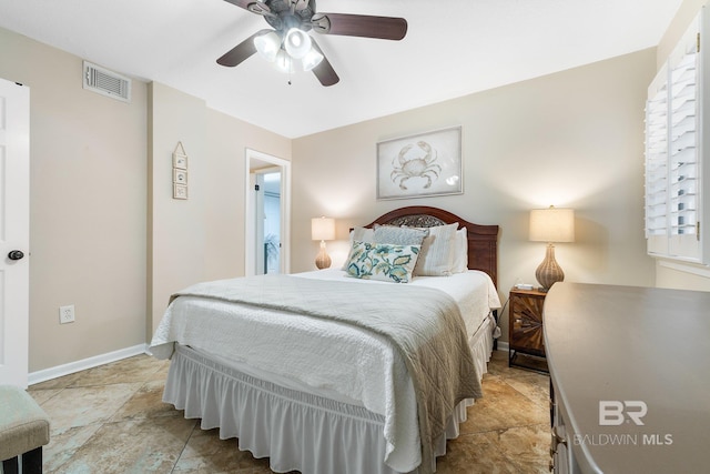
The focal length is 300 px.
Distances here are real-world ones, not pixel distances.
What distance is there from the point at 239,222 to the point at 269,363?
107 inches

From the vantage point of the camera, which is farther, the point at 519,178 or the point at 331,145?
the point at 331,145

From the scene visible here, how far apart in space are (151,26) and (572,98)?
3.32 m

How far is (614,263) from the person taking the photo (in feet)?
7.93

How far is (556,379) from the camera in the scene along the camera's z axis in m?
0.43

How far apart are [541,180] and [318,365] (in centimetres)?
258

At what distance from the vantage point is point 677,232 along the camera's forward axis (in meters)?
1.58

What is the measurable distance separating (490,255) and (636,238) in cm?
106

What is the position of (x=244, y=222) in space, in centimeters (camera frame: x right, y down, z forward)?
(-139, -18, 376)

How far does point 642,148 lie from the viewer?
2314mm

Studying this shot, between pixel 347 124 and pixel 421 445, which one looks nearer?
pixel 421 445

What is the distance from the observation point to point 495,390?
2109 millimetres

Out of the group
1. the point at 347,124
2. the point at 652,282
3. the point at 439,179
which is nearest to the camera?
the point at 652,282

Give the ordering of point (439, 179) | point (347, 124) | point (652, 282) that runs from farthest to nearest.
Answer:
point (347, 124), point (439, 179), point (652, 282)

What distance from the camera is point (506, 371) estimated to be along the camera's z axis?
95.1 inches

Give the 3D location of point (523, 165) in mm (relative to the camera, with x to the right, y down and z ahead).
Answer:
(1564, -661, 2785)

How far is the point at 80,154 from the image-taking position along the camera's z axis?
2.42 m

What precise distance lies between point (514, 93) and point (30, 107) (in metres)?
3.93

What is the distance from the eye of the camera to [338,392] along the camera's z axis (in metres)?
1.17

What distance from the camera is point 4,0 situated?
184cm

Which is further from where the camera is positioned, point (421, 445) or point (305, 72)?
point (305, 72)

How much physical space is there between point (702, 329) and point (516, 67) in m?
2.57

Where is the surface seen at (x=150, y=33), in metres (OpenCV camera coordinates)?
(-1.46, -1.45, 2.14)
